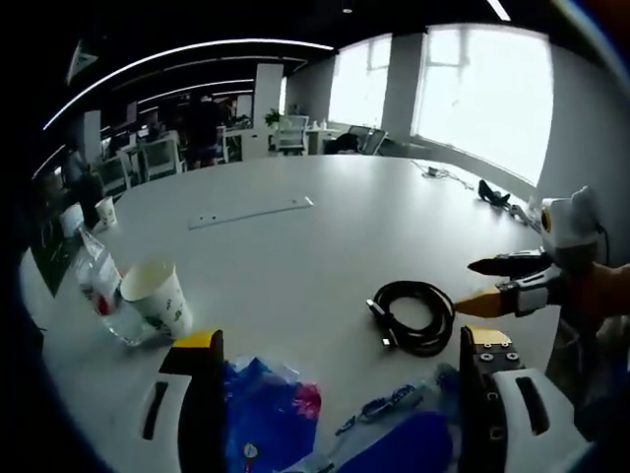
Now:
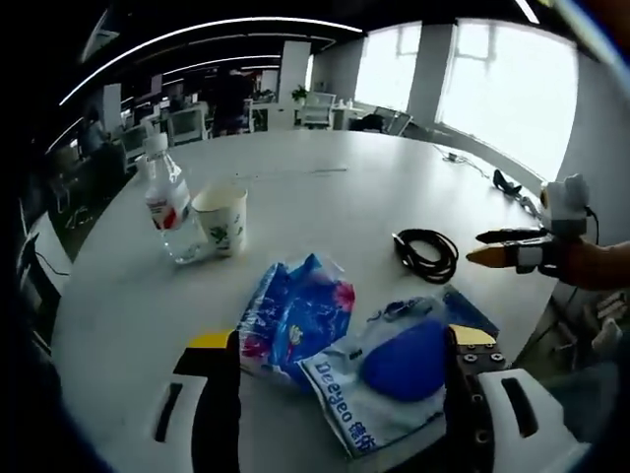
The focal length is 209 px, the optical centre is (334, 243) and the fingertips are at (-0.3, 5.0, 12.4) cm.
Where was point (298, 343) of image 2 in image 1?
[255, 459]
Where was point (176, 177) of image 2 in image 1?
[96, 260]
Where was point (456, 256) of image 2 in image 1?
[452, 314]
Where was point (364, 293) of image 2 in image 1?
[335, 387]
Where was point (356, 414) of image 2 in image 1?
out of view
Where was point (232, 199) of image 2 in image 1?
[159, 283]
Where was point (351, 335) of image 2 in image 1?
[318, 453]
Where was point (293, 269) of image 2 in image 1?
[241, 368]
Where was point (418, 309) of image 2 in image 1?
[405, 404]
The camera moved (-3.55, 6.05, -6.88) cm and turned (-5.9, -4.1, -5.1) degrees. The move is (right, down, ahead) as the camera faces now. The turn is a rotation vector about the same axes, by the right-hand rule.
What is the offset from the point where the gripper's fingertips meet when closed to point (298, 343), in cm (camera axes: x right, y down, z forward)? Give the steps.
Same point in image 1: (255, 459)
Lens distortion: too large to triangulate
Depth by eye: about 17.7 cm
Right of the camera: about -3.3 cm
Down from the camera: about 9.3 cm
Offset = (right, down, depth) - fingertips = (-3.3, 9.3, 17.7) - (-0.3, 5.0, 12.4) = (-3.0, 4.3, 5.3) cm
If I closed now, would that point be between the fingertips? no
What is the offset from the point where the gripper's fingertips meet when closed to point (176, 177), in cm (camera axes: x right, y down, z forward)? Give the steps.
Same point in image 1: (96, 260)
Lens distortion: too large to triangulate
Depth by eye: about 18.2 cm
Right of the camera: about -18.3 cm
Down from the camera: about -7.5 cm
Offset = (right, down, depth) - fingertips = (-18.3, -7.5, 18.2) - (-0.3, 5.0, 12.4) = (-18.0, -12.5, 5.8) cm
If I closed now, would that point be between the fingertips? no
